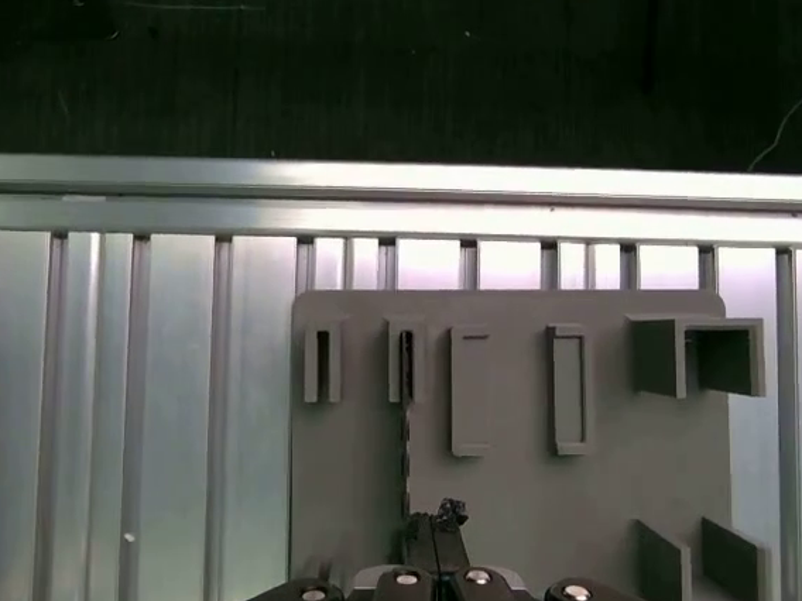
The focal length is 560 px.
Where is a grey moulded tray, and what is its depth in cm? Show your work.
Pixel: (565, 412)
Edge pixels: (291, 460), (729, 460)
Span in pixels = 729 − 291 = 438 px
True span ≈ 20.9 cm
Distance from the camera = focal length × true span ÷ span in pixels = 560 × 20.9 ÷ 438 = 26.7 cm
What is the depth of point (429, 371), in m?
0.262
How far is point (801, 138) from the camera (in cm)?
113.1
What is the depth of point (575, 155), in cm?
110.0
